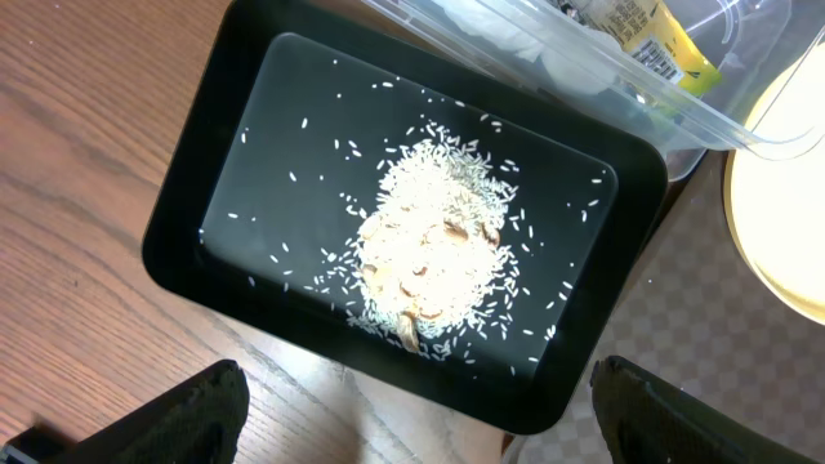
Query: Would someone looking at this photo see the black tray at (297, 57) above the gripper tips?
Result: yes
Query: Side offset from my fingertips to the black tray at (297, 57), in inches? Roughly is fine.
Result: left by 3 inches
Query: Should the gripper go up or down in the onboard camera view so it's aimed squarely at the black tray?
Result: up
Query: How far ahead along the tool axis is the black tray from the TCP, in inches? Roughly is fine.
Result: approximately 9 inches
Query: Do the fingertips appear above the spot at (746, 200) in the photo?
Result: no
